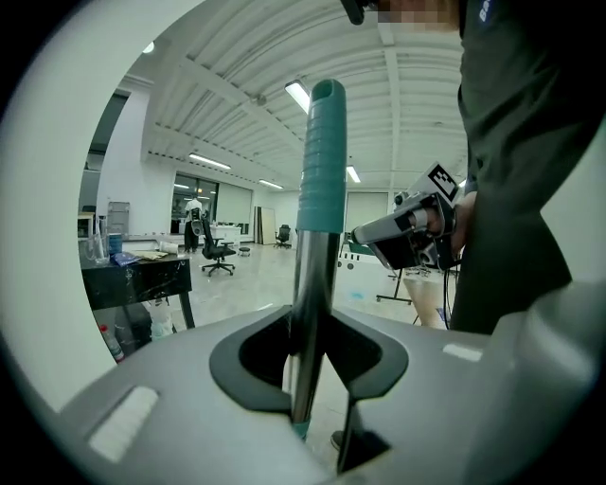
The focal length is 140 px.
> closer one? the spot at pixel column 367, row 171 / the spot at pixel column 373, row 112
The spot at pixel column 373, row 112.
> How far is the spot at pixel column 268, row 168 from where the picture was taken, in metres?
4.45 metres.
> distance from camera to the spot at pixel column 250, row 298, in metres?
1.80 metres.
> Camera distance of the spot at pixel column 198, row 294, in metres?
1.63 metres.
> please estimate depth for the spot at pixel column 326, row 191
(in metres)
0.07 metres.
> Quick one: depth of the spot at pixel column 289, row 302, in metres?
1.82 metres.
